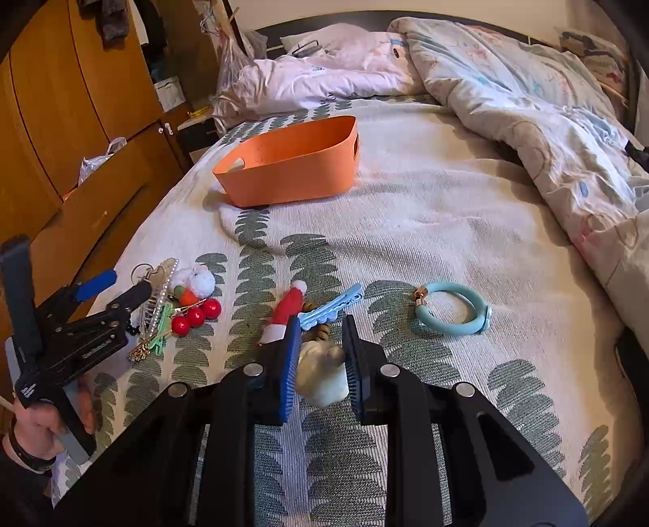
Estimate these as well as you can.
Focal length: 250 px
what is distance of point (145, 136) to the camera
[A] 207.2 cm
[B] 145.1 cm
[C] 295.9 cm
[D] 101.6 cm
D
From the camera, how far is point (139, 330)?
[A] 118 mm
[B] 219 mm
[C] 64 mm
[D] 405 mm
B
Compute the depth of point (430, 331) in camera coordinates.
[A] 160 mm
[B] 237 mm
A
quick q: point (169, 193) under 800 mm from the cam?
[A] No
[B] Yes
B
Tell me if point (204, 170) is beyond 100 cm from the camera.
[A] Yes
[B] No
B
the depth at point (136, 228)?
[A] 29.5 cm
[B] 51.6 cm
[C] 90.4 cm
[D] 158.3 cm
C
